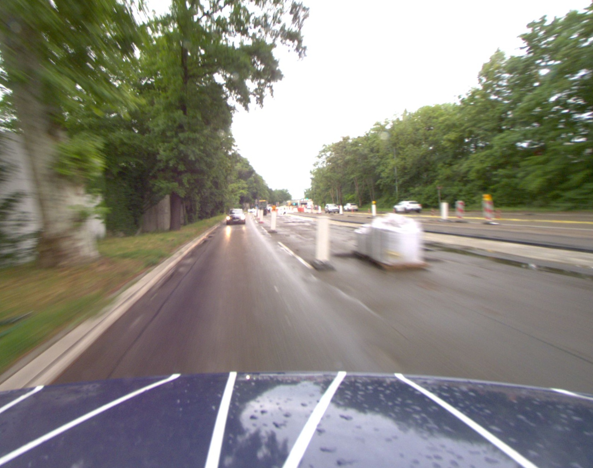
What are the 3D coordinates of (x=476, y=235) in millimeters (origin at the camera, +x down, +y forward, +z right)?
(11, 15196, 7163)

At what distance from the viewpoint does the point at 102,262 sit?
7318mm

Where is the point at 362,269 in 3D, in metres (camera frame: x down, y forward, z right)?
(0.89, 8.85, 1.55)

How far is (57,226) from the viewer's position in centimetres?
607

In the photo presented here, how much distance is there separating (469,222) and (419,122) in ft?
89.4

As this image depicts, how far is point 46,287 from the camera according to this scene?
17.5ft

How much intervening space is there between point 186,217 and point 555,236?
26431 millimetres

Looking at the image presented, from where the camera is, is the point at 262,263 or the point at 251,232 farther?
the point at 251,232

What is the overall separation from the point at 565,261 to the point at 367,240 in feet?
16.2

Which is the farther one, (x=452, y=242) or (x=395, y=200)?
(x=395, y=200)

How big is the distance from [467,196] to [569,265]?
32.9 m

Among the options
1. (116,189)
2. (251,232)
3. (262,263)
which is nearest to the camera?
(262,263)

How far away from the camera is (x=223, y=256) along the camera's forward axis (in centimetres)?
1063

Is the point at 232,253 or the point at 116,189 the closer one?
the point at 232,253

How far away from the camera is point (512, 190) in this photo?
35.6 m

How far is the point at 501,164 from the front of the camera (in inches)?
1457

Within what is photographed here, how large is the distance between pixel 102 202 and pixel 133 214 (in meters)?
3.45

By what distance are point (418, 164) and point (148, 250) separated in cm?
4645

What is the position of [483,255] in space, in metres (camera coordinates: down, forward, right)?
(0.59, 11.01, 5.35)

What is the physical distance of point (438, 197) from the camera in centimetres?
4410

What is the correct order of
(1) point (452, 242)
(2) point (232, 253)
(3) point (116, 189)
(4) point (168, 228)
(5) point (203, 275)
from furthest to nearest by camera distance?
(4) point (168, 228) → (3) point (116, 189) → (1) point (452, 242) → (2) point (232, 253) → (5) point (203, 275)

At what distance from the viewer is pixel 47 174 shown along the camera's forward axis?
5731 millimetres

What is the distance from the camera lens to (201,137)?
17454 millimetres
